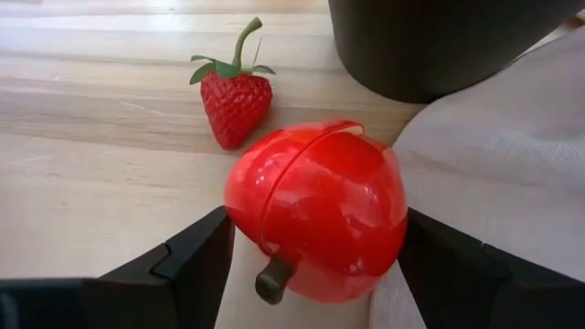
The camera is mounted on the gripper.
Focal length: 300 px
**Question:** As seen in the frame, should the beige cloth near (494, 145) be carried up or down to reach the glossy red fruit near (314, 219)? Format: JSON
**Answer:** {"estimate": "down"}

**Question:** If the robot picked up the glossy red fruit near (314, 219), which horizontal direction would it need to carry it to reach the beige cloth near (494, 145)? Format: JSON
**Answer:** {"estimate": "right"}

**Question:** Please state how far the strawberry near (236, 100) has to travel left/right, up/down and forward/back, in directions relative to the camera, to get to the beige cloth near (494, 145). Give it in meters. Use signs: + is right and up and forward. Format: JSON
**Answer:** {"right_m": 0.11, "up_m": -0.02, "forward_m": 0.00}

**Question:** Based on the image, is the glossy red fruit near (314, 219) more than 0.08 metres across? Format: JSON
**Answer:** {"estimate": false}

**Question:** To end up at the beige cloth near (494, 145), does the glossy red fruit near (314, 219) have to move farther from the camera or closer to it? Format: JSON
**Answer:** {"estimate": "farther"}

